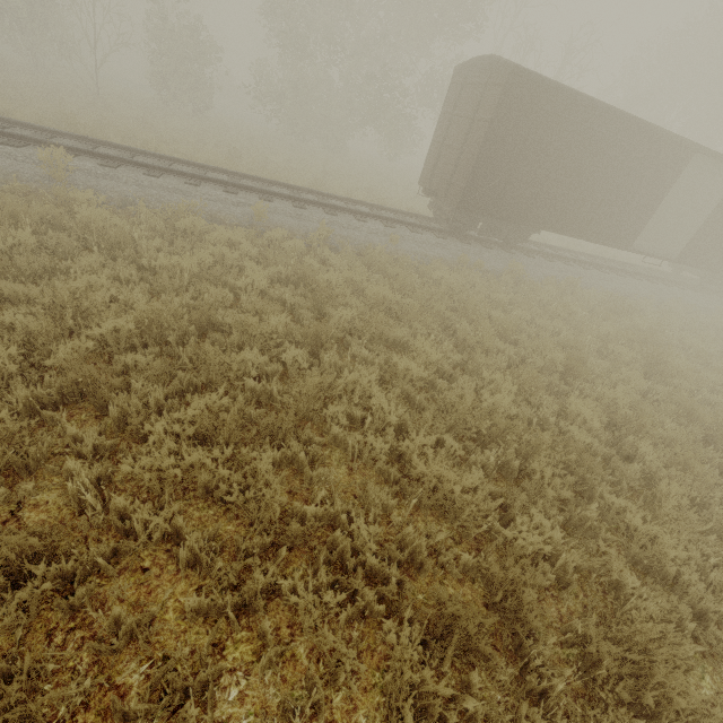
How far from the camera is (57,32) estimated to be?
21.6 metres

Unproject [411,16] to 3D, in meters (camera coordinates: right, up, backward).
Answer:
(2.90, 19.91, -20.86)

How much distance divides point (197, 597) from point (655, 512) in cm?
535

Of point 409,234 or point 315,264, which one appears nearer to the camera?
point 315,264

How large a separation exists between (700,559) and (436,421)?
3501 millimetres

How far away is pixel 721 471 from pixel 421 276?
742 cm

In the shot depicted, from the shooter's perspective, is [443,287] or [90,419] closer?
[90,419]

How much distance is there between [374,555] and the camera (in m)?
3.39

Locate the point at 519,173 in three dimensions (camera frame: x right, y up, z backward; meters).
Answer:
(4.87, 5.82, -11.18)

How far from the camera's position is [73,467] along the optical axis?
3334 millimetres

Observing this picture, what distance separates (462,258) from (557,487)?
8.50 m

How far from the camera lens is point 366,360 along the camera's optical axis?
6.14 metres

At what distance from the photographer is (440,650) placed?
9.55ft

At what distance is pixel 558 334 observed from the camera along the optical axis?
9.55 meters

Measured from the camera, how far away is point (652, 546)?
4.11 m

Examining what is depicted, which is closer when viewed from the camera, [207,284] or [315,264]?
[207,284]

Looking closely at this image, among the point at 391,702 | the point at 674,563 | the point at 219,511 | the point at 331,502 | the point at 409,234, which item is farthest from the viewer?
the point at 409,234

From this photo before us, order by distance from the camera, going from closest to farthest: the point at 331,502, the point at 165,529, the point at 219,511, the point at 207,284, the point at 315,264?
1. the point at 165,529
2. the point at 219,511
3. the point at 331,502
4. the point at 207,284
5. the point at 315,264

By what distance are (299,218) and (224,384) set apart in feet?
25.6

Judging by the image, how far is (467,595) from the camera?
3.54 m

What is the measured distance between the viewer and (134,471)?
10.2 ft

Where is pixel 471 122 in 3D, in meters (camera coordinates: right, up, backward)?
(3.31, 7.18, -10.86)
